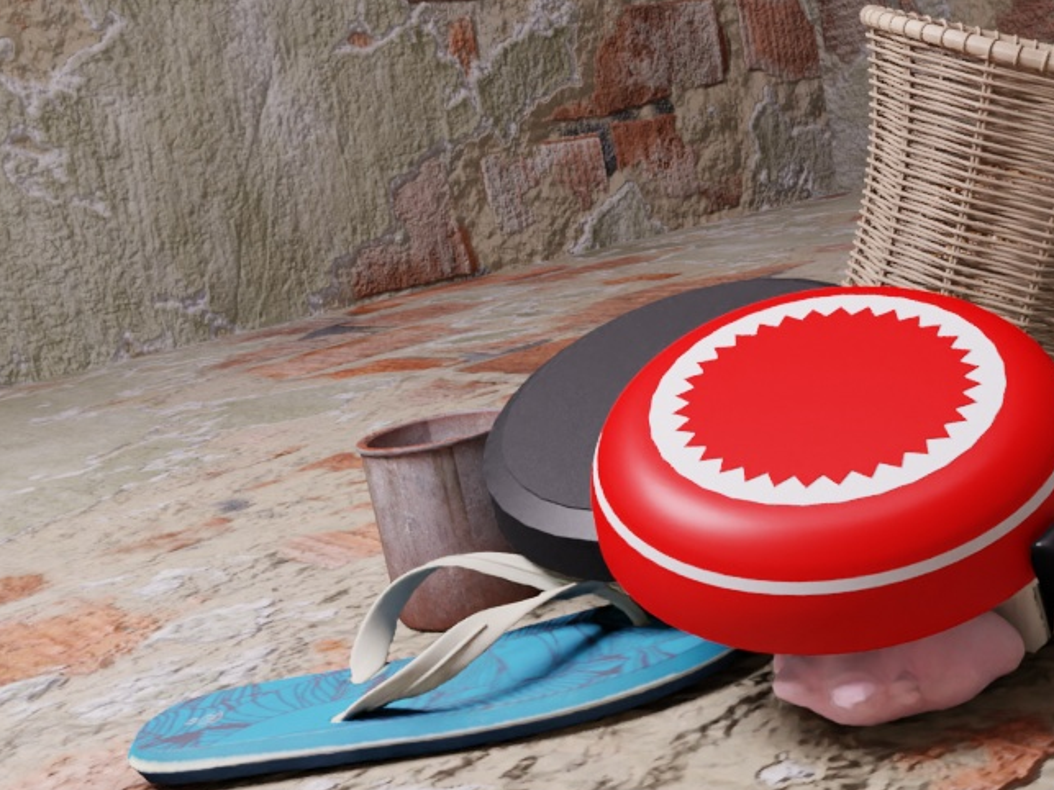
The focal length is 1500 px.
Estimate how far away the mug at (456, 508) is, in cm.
84.8
